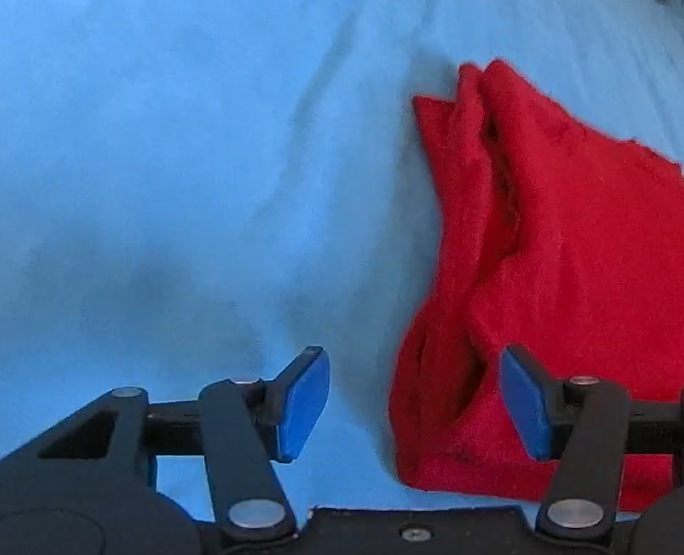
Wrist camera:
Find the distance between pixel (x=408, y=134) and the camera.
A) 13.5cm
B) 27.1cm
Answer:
B
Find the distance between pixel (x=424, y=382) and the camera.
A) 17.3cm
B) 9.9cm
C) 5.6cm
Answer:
A
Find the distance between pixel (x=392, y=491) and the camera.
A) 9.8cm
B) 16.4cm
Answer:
B
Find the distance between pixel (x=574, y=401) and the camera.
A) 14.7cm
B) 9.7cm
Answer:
B
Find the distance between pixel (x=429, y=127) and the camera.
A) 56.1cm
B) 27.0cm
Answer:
B
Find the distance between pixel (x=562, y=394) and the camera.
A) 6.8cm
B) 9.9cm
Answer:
B
